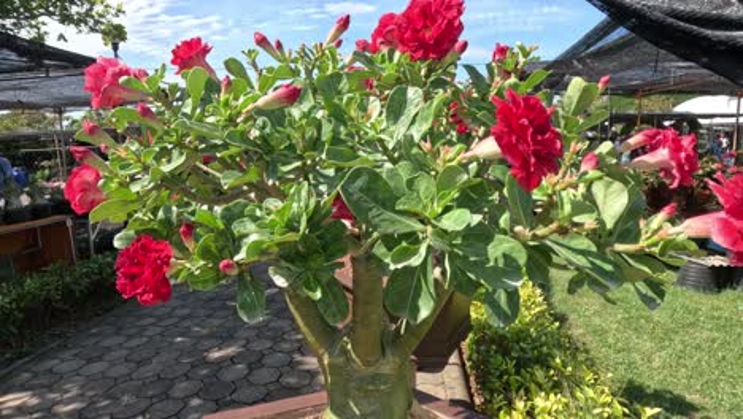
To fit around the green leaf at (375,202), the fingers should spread 3.2 centimetres.
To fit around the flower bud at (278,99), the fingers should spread 1.4 centimetres.
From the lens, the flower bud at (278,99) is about 68.7 centimetres away.
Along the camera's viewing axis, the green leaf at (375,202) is 60.2 centimetres out.
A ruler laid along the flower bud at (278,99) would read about 4.9 centimetres.
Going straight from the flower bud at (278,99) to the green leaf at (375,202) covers 14.6 centimetres.
